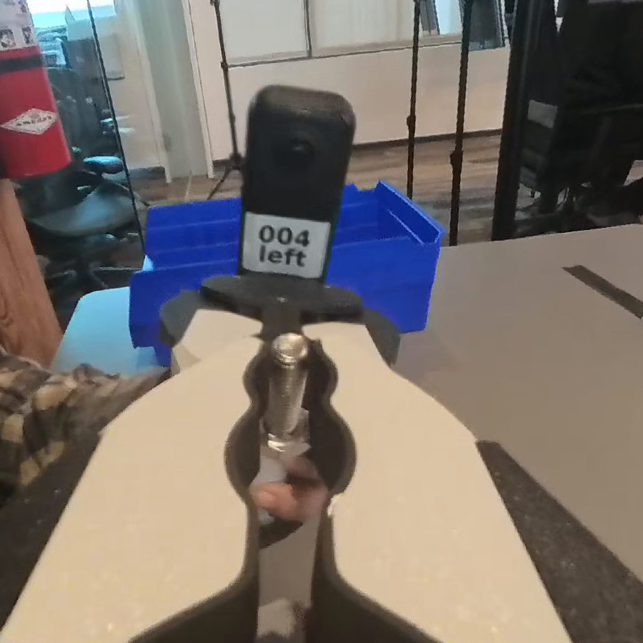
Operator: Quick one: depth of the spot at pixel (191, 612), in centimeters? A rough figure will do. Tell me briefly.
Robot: The z-distance from the camera to the spot at pixel (191, 612) is 6 centimeters.
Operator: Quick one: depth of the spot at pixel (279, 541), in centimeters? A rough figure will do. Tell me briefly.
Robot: The z-distance from the camera to the spot at pixel (279, 541) is 34 centimeters.
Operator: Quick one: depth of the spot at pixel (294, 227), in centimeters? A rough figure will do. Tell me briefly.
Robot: The z-distance from the camera to the spot at pixel (294, 227) is 27 centimeters.
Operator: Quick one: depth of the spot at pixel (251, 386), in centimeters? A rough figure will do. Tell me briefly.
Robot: The z-distance from the camera to the spot at pixel (251, 386) is 11 centimeters.
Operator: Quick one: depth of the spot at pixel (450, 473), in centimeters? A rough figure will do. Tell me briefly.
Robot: The z-distance from the camera to the spot at pixel (450, 473) is 9 centimeters.
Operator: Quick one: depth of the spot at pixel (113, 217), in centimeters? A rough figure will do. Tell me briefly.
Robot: The z-distance from the camera to the spot at pixel (113, 217) is 233 centimeters.
